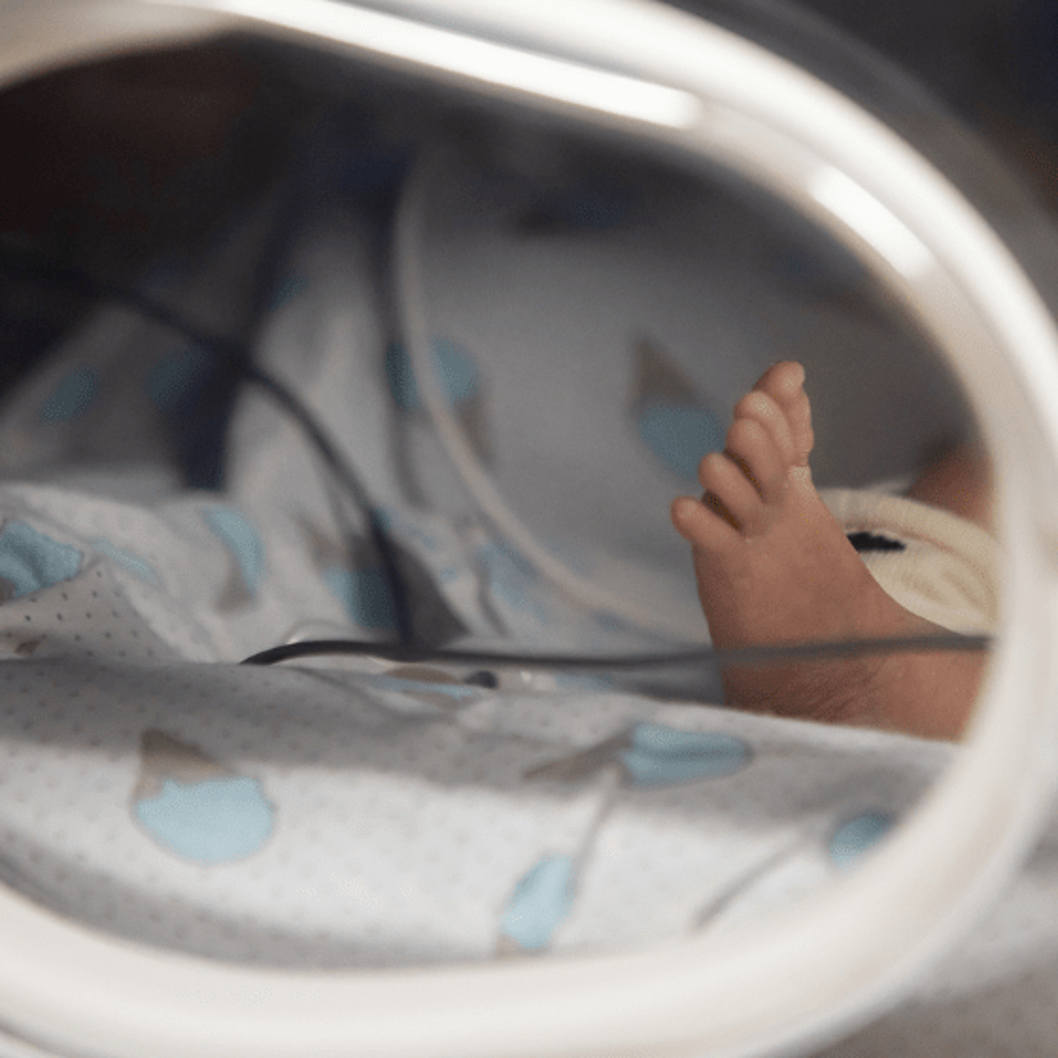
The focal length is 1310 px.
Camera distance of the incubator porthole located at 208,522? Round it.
0.25 m
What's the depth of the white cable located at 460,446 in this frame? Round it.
0.28 m
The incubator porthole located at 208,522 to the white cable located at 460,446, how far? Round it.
0.05 m
